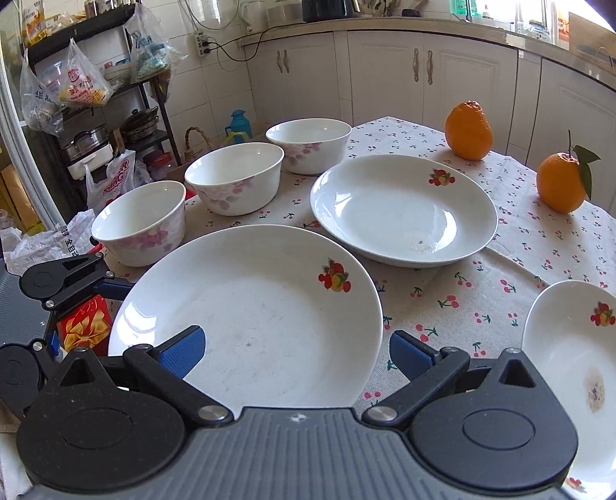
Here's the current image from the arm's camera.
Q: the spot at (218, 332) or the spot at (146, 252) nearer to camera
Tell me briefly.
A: Closer: the spot at (218, 332)
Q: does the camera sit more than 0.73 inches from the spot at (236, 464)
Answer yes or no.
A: Yes.
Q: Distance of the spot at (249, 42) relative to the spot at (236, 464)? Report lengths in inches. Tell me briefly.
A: ~74.7 inches
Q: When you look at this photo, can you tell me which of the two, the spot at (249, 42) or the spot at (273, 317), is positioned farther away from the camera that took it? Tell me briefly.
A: the spot at (249, 42)
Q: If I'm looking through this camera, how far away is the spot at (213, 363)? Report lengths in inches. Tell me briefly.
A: The depth is 6.9 inches.
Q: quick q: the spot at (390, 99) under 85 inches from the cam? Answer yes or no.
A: Yes.
